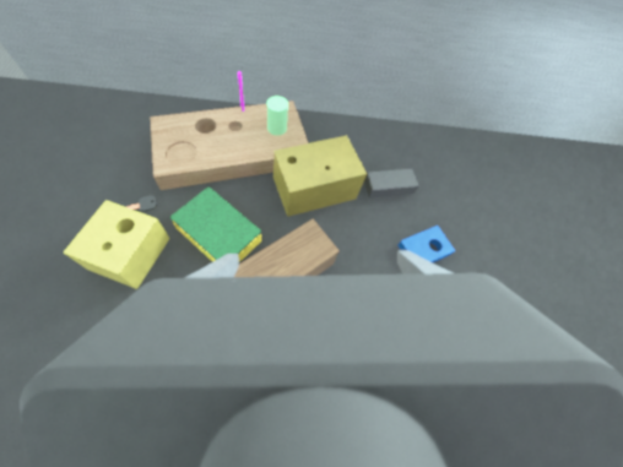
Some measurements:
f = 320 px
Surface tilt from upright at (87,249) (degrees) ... 90°
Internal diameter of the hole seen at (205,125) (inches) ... 1.2 inches
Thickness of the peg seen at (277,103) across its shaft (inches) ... 1.1 inches
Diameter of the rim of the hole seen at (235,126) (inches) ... 0.8 inches
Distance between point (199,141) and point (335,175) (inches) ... 7.9 inches
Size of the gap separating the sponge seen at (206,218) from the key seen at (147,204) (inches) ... 1.7 inches
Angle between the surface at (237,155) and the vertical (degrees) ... 90°
